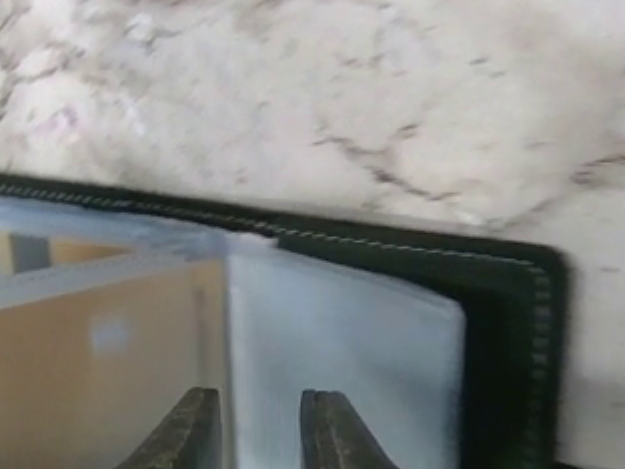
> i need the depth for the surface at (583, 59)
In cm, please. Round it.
approx. 14cm
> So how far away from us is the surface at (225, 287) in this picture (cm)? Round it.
approx. 18cm
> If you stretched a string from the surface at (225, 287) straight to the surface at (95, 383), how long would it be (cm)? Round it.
approx. 3cm
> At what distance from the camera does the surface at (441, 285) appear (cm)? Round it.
approx. 16cm
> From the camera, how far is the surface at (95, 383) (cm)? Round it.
approx. 17cm
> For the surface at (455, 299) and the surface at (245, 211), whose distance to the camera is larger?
the surface at (245, 211)
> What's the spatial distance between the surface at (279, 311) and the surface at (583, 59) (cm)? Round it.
approx. 8cm
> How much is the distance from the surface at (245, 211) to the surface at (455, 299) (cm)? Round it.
approx. 5cm
